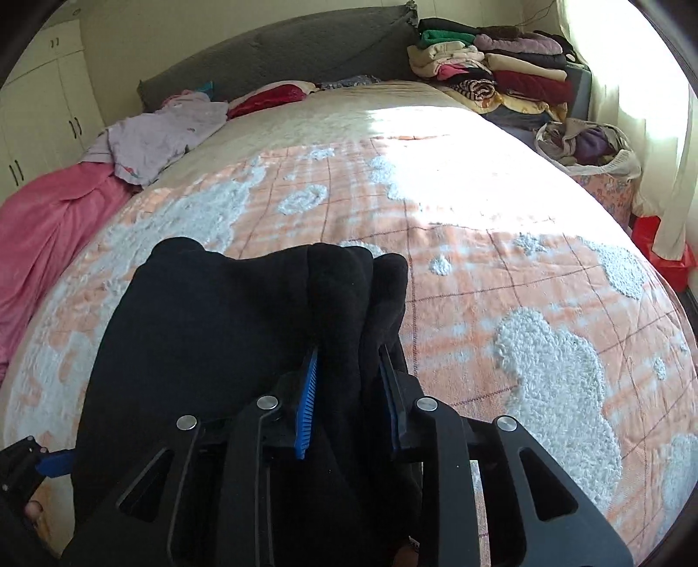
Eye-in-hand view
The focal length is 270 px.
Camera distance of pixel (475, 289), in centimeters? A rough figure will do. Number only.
18
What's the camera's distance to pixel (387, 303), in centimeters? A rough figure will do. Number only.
13
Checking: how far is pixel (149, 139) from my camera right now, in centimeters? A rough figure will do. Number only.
66
